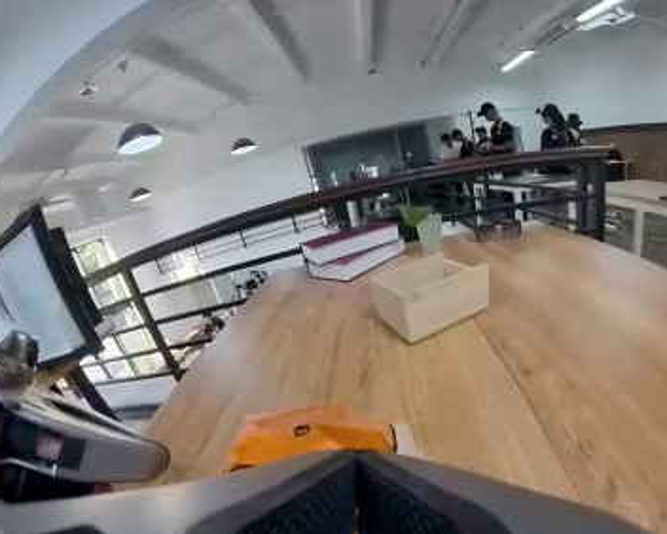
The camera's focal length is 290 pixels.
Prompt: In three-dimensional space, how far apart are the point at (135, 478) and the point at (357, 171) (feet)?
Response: 20.9 ft.

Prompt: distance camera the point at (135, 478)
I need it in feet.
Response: 0.4 ft.

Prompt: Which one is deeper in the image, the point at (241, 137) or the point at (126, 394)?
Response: The point at (241, 137).

